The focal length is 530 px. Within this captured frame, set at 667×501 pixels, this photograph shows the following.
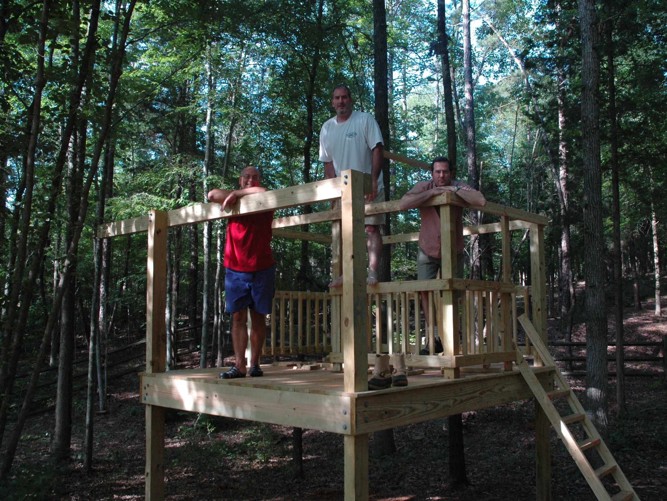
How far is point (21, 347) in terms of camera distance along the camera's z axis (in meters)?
4.94

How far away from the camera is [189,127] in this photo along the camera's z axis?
1726 cm

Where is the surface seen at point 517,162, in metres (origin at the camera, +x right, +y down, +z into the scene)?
(7.76, -3.70, 22.46)

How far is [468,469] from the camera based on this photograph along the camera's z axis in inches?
325

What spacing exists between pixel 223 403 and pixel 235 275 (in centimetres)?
99

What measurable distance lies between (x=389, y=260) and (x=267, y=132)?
267 inches

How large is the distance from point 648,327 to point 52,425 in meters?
18.9

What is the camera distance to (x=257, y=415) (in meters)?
3.82

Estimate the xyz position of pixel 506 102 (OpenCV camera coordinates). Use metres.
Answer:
(9.17, -7.88, 28.28)

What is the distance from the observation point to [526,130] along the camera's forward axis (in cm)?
2573

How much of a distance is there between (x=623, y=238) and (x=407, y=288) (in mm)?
22568

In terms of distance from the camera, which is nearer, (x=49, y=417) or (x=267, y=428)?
(x=267, y=428)

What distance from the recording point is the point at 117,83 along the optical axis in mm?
5863

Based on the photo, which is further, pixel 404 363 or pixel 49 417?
pixel 49 417

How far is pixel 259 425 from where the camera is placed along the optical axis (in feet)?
37.1

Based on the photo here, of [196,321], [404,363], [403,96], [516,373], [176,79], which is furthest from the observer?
[403,96]

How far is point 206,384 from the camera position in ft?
13.8

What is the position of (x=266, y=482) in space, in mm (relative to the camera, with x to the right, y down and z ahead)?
(-1021, 3560, 8132)

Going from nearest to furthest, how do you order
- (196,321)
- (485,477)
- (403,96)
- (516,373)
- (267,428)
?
(516,373) < (485,477) < (267,428) < (196,321) < (403,96)

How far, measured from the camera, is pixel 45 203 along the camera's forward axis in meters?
5.59

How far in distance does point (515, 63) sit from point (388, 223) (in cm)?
1802

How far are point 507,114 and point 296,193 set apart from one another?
95.5 feet
